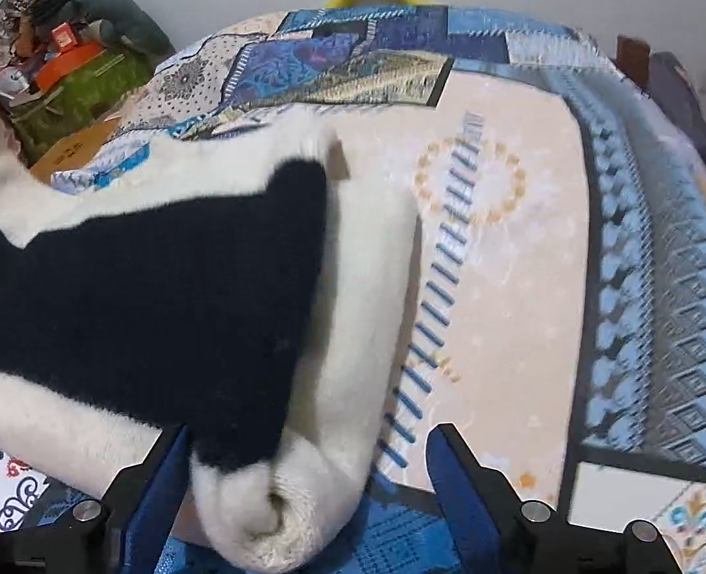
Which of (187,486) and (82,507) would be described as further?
(187,486)

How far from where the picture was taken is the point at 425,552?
101 millimetres

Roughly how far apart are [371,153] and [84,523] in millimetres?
202

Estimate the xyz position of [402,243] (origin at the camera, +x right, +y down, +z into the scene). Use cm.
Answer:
(1.9, -1.7, 15.6)

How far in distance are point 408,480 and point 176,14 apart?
1.798m

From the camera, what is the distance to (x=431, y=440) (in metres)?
0.107

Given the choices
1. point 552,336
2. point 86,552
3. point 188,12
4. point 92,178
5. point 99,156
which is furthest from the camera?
point 188,12

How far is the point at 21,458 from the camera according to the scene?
0.342ft

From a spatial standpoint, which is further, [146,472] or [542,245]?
[542,245]

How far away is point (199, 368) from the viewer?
10.9 centimetres

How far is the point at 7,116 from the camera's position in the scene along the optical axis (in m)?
1.228

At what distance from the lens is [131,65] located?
134.1 centimetres

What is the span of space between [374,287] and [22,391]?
0.449ft

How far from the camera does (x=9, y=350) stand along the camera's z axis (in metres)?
0.118

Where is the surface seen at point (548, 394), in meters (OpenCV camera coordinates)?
(0.075, 0.038, 0.137)

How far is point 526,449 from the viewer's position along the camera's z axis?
125 millimetres

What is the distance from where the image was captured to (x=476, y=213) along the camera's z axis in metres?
0.180

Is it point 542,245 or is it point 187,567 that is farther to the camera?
point 542,245

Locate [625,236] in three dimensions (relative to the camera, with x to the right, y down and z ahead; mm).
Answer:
(127, -27, 156)

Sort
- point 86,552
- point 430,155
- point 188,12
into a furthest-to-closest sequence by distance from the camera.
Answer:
point 188,12 > point 430,155 > point 86,552

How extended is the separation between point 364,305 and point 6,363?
0.144 meters

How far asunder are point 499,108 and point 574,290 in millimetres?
137

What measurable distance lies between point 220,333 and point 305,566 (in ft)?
0.248
